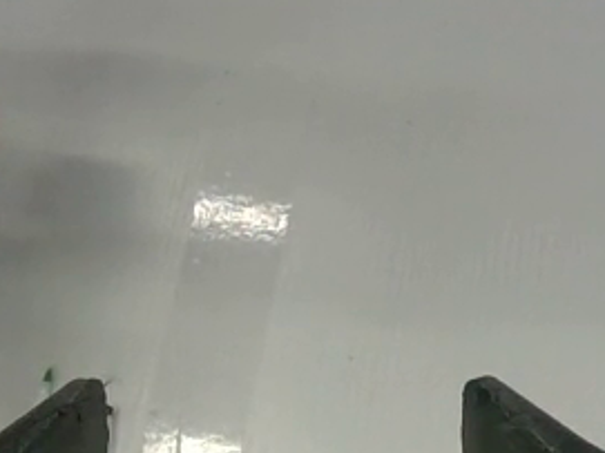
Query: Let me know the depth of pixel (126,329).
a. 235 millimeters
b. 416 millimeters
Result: b
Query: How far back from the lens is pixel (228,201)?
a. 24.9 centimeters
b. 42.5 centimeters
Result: b
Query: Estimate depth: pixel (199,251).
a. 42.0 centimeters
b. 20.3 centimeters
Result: a
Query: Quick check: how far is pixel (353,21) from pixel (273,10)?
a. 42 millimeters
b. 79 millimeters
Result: a
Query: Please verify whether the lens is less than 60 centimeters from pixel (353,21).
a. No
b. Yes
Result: b
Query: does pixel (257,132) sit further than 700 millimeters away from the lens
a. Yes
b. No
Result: b
